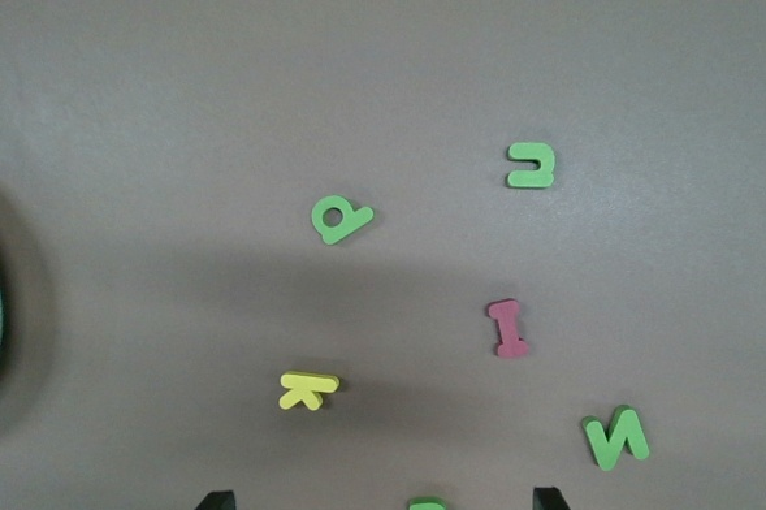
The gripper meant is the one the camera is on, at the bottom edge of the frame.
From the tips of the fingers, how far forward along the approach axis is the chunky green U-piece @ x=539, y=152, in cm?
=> Approximately 11.8 centimeters.
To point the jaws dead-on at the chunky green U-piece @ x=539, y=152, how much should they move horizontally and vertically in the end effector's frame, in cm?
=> To line the gripper up with the chunky green U-piece @ x=539, y=152 in its own frame, it should move 7.6 centimeters to the right and 13.3 centimeters up.
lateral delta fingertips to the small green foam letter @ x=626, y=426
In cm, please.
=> For the small green foam letter @ x=626, y=426: 13.0 centimeters to the right.
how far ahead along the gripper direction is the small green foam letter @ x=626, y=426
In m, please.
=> 0.118 meters ahead.
